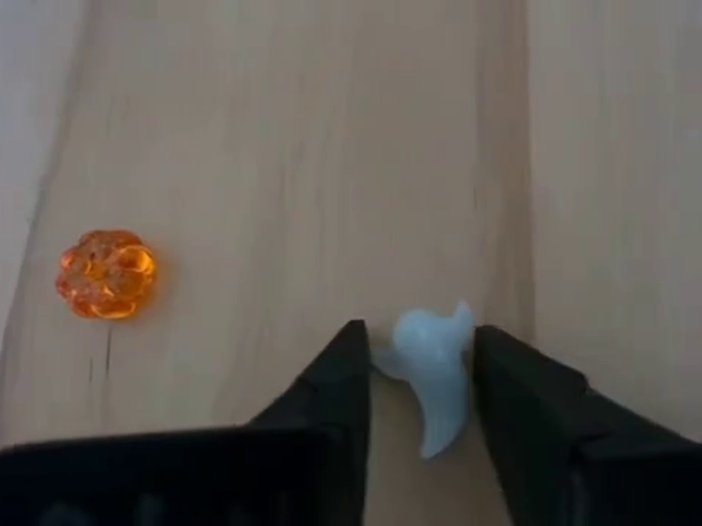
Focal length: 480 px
Hey, how wide's the small orange trinket?
A. 96 millimeters
B. 24 millimeters
C. 48 millimeters
D. 192 millimeters
-> B.
The white ghost at 423,360 and the small orange trinket at 104,279: distance?
A. 42 millimeters
B. 79 millimeters
-> B.
